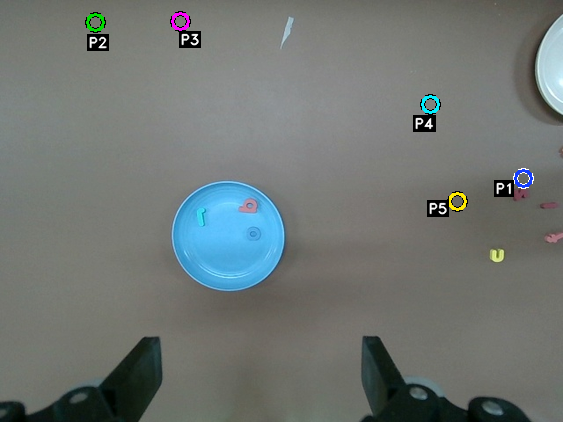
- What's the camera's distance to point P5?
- about 0.632 m
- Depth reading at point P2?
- about 0.567 m
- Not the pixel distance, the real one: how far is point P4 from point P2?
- about 0.592 m
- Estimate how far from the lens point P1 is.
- about 0.629 m
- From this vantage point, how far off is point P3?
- about 0.571 m
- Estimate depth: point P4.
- about 0.604 m
